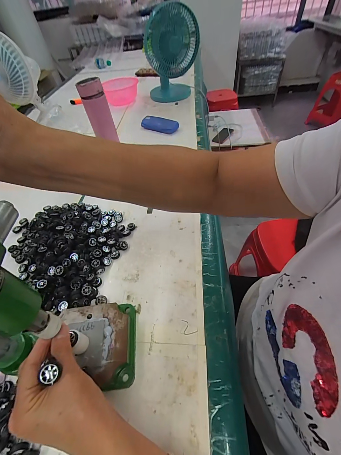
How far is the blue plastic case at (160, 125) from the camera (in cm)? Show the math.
Endpoints: (141, 120), (178, 128)
Actual size ≈ 14.2 cm
Size in pixels = sqrt((178 - 141)^2 + (128 - 120)^2) = 38 px
Focal length ≈ 210 px
Depth = focal length * actual size / size in pixels = 210 * 14.2 / 38 = 78.5 cm
